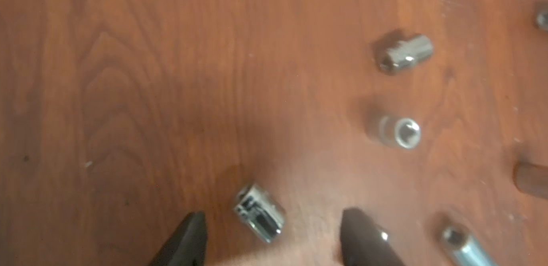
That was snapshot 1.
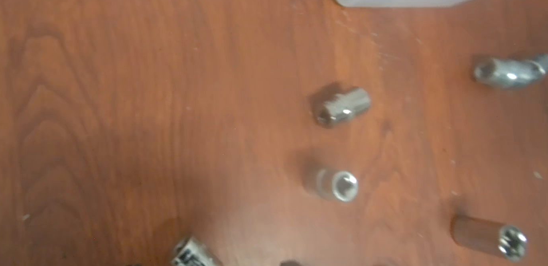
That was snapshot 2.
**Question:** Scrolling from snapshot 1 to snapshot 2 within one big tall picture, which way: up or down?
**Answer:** Up.

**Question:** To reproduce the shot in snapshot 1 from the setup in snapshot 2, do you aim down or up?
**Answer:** Down.

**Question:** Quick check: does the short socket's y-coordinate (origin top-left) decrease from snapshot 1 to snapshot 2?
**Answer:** No.

